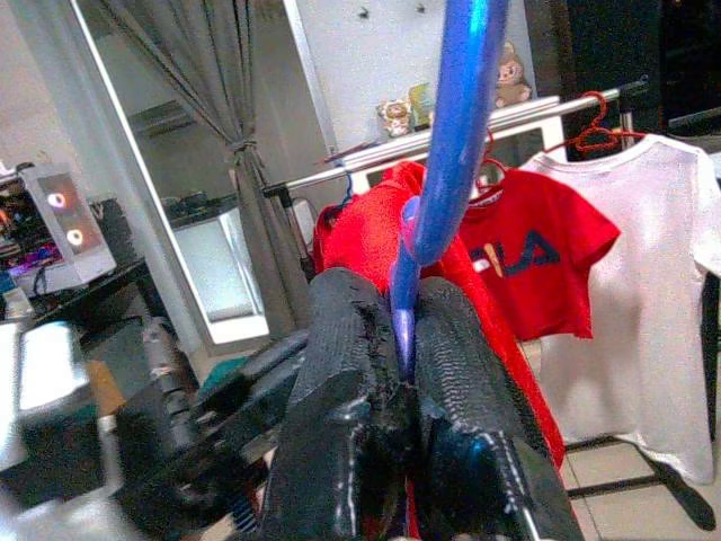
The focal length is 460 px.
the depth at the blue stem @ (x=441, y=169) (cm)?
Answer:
about 5.8 cm
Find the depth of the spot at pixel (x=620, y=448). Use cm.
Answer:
about 109.4 cm
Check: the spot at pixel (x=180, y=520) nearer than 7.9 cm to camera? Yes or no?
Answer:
no
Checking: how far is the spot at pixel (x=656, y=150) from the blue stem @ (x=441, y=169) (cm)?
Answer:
about 93.4 cm
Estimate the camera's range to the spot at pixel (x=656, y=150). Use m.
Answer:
about 0.807 m
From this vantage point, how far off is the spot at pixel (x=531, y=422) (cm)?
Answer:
about 6.2 cm
